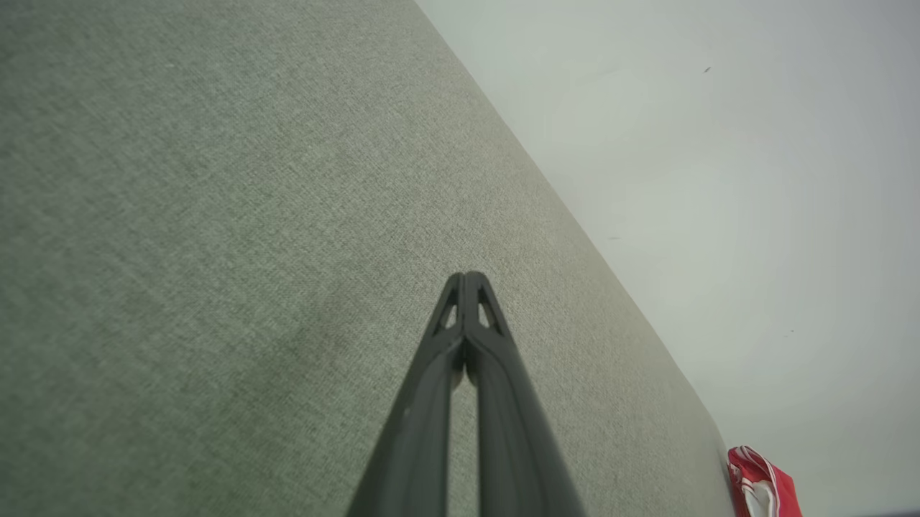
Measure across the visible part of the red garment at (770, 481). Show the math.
Real size ≈ 7.7 cm
Opposite edges: (732, 487), (791, 478)
Apparent size = √((791 - 732)² + (487 - 478)²) = 60 px
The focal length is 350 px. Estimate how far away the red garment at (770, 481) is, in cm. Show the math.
Distance = focal length · real size / apparent size = 350 · 7.7 / 60 = 44.9 cm
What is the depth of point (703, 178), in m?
0.545
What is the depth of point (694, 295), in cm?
66.2
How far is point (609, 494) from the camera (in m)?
0.230
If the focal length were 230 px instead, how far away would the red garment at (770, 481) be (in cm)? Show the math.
Distance = focal length · real size / apparent size = 230 · 7.7 / 60 = 29.5 cm
